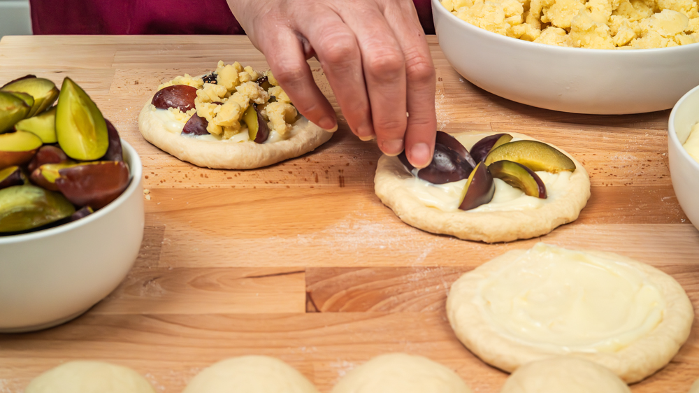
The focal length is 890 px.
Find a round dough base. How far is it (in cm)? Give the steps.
Position in the image: (524, 352)
Opposite edges: (449, 319), (688, 331)
Apparent size = √((688 - 449)² + (331 - 319)²) = 239 px
Actual size ≈ 11.2 cm
Distance = focal length × actual size / apparent size = 890 × 11.2 / 239 = 41.7 cm
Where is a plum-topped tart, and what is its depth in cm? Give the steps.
Position in the image: (485, 187)
Opposite edges: (376, 187), (588, 187)
Apparent size = 588 - 376 = 212 px
Actual size ≈ 11.9 cm
Distance = focal length × actual size / apparent size = 890 × 11.9 / 212 = 50.0 cm
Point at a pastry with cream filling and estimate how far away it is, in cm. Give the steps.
Position in the image: (570, 310)
Opposite edges: (447, 301), (692, 320)
Apparent size = √((692 - 447)² + (320 - 301)²) = 246 px
Actual size ≈ 11.8 cm
Distance = focal length × actual size / apparent size = 890 × 11.8 / 246 = 42.7 cm
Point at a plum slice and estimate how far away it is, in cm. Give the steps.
Position in the image: (532, 156)
Opposite edges: (490, 152), (574, 163)
Apparent size = √((574 - 490)² + (163 - 152)²) = 85 px
Actual size ≈ 5.0 cm
Distance = focal length × actual size / apparent size = 890 × 5.0 / 85 = 52.4 cm
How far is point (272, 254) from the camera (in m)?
0.475
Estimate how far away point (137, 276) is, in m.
0.457
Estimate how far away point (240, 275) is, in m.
0.461
